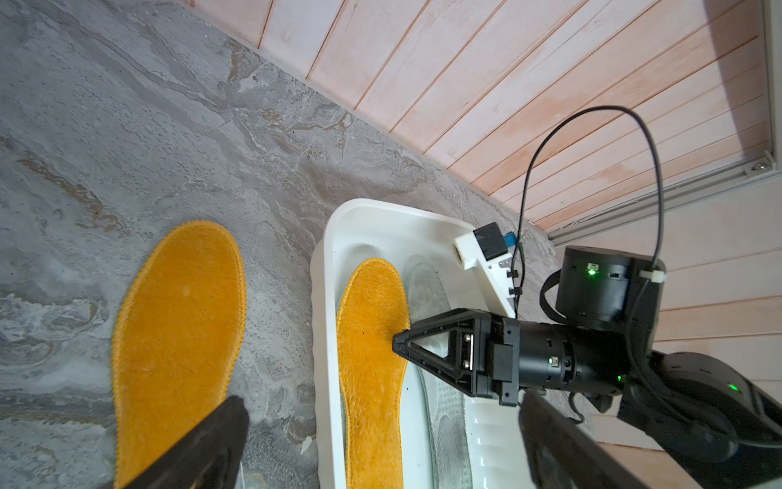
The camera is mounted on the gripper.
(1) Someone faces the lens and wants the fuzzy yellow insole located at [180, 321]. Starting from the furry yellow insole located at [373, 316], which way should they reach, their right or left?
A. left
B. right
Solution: B
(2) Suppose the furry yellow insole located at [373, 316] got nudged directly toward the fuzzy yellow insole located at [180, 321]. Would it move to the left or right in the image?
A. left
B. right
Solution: A
